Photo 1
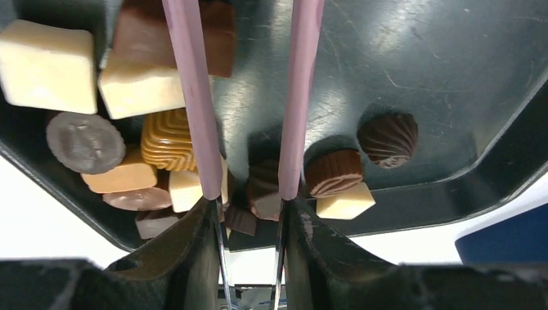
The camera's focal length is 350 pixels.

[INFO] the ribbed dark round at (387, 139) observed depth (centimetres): 17.1
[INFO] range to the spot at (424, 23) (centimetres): 12.9
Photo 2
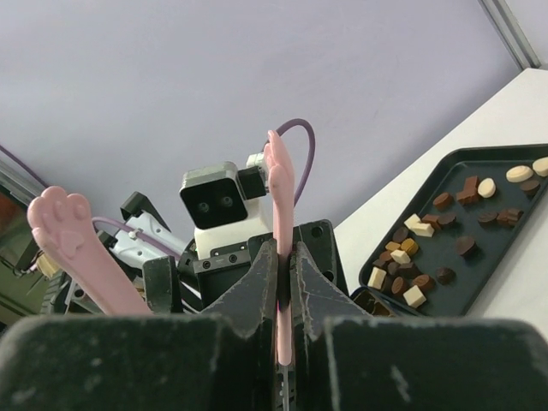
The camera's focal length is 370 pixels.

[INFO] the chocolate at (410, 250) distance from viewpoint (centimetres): 64.9
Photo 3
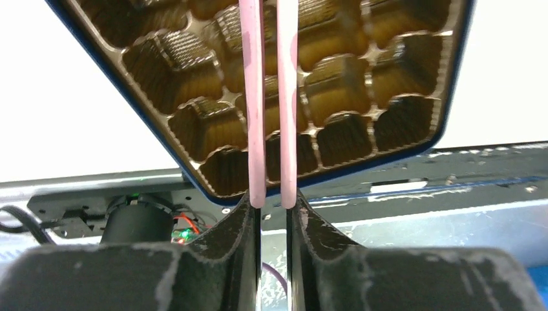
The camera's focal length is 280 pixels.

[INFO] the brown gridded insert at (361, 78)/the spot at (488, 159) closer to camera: brown gridded insert at (361, 78)
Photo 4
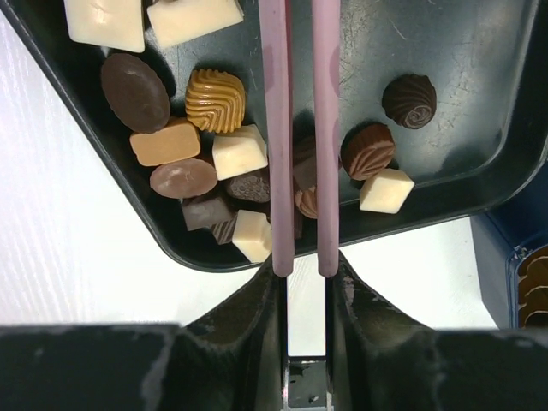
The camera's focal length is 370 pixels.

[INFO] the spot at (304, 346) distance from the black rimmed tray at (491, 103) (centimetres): 28.1
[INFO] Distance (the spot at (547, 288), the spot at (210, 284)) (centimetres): 26.8
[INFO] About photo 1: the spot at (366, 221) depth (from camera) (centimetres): 23.7
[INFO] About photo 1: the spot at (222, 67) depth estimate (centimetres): 10.8
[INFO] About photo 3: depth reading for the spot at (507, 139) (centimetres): 29.9
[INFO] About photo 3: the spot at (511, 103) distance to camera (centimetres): 26.2
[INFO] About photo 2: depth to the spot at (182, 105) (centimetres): 82.0
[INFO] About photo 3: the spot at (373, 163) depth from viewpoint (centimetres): 21.3
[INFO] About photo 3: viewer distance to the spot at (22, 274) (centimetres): 3.3
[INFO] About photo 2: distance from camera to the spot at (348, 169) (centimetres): 90.1
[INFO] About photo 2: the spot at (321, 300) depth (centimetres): 8.5
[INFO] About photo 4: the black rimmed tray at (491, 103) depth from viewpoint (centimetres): 20.8
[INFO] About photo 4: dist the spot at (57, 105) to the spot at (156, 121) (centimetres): 5.2
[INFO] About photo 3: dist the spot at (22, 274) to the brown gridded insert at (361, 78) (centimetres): 18.5
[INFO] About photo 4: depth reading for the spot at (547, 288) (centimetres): 27.3
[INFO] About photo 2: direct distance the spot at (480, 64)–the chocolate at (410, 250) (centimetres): 47.8
